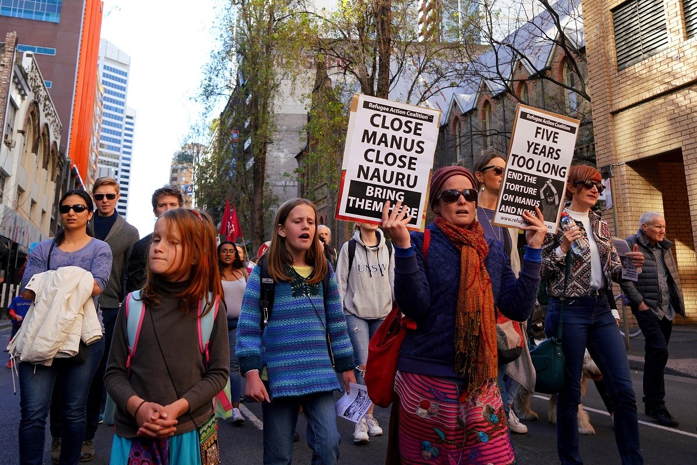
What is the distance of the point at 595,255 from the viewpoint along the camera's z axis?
173 inches

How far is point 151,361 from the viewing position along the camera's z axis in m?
2.64

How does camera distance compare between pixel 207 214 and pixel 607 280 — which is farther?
pixel 607 280

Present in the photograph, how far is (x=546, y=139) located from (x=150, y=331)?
9.22 feet

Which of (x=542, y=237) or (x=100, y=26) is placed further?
(x=100, y=26)

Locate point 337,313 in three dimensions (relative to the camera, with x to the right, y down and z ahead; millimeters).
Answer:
(-66, 496, 3574)

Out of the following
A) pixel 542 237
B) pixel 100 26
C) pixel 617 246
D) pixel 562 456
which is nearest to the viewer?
pixel 542 237

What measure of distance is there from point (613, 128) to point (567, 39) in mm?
6080

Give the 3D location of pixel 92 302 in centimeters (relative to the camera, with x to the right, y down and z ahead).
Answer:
(-182, 50, 414)

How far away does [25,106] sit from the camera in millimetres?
32750

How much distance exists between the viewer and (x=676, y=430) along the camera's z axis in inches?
232

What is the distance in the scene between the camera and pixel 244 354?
322cm

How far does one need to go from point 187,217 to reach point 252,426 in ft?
13.8

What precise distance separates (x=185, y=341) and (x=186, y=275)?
12.4 inches

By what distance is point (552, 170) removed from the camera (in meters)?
3.98

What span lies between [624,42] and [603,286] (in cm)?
1291

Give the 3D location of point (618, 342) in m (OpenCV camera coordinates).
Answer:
(1.94, 0.79, 4.19)

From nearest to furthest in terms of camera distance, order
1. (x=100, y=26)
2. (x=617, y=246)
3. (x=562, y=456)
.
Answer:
(x=562, y=456) → (x=617, y=246) → (x=100, y=26)

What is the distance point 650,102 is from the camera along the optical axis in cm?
1405

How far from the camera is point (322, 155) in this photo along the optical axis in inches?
761

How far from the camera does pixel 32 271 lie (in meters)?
4.21

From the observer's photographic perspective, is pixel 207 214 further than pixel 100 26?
No

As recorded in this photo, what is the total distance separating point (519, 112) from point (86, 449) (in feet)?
14.4
